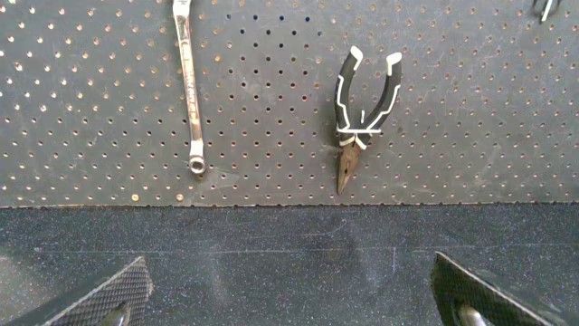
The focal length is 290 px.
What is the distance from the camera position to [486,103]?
0.328 m

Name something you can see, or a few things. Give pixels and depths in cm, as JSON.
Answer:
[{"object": "pegboard", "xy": [270, 136], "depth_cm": 32.9}, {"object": "wrench", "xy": [188, 81], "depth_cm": 29.6}]

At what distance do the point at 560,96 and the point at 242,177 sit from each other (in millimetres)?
371

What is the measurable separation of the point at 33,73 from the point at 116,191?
14.4 centimetres

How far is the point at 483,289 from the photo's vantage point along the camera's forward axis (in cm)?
7.3

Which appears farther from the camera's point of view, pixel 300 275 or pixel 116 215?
pixel 116 215

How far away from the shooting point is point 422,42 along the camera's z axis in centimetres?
30.2

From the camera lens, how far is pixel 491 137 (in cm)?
34.2

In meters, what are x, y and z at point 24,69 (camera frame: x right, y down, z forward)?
(-0.258, -0.094, 0.291)

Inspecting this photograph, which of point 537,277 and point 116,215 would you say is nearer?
point 537,277

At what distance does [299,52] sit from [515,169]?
0.301 m

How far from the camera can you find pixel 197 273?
272mm

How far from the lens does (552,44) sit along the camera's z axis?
30.8cm

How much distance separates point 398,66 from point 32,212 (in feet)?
1.390

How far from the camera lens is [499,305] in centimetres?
6.8

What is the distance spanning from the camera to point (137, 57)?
0.293m

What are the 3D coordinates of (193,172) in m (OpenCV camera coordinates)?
(-0.104, 0.010, 0.339)

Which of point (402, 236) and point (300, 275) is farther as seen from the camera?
point (402, 236)
